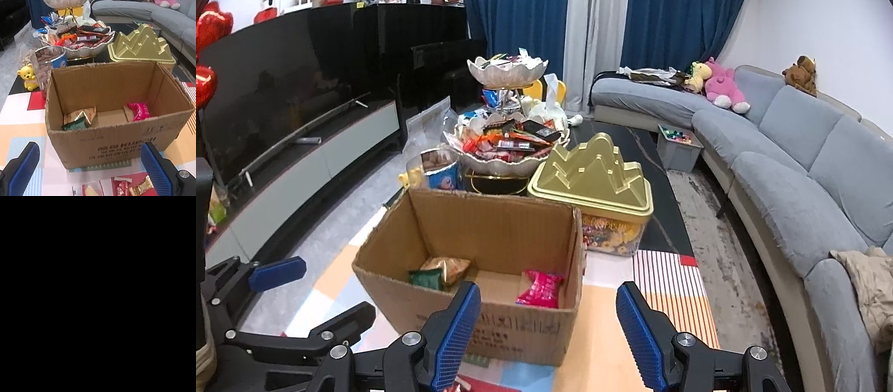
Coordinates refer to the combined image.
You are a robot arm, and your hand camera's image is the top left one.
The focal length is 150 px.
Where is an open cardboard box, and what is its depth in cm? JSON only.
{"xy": [116, 147], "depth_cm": 24.1}
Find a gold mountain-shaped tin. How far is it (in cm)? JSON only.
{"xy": [140, 45], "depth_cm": 38.3}
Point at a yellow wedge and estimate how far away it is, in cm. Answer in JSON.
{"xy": [88, 193], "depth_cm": 25.0}
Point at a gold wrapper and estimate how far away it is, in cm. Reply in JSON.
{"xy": [140, 187], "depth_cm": 24.8}
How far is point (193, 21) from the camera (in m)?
1.283
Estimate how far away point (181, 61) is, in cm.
131.5
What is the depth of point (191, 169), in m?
0.267
